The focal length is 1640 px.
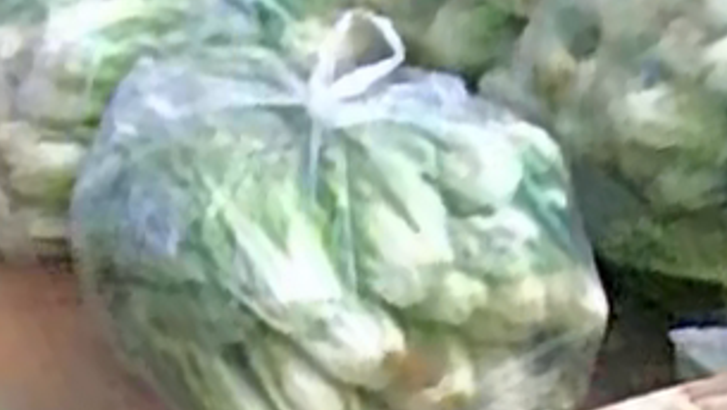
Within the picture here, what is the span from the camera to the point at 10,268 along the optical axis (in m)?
1.51

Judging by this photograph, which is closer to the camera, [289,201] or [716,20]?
[289,201]

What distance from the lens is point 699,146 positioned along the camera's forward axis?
139.5cm

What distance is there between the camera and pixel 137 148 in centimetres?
121.7

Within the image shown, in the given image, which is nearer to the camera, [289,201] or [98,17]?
[289,201]

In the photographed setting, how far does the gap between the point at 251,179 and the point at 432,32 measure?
517mm

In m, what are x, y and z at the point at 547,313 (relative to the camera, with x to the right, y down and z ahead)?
(0.137, 0.081, 1.241)

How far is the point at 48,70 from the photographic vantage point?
1.42 m

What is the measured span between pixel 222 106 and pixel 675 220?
16.23 inches

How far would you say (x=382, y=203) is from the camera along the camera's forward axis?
1209 millimetres

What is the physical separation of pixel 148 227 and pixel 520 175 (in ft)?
0.92

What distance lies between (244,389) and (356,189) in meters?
0.17

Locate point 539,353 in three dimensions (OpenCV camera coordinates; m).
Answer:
(0.129, 0.109, 1.216)

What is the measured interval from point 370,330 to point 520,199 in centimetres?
16.1

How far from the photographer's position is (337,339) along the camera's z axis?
1.15 metres

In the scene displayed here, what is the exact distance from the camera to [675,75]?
4.512ft

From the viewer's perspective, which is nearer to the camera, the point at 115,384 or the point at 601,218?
the point at 115,384

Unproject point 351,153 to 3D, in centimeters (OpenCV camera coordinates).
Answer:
(-0.9, -3.7, 119.5)

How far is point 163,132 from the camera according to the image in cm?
123.2

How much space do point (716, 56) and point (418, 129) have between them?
297mm

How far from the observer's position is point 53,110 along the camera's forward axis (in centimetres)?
146.5

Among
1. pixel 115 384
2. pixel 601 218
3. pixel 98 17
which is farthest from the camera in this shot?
pixel 98 17

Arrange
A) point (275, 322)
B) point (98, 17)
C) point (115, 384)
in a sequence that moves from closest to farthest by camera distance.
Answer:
point (275, 322) → point (115, 384) → point (98, 17)
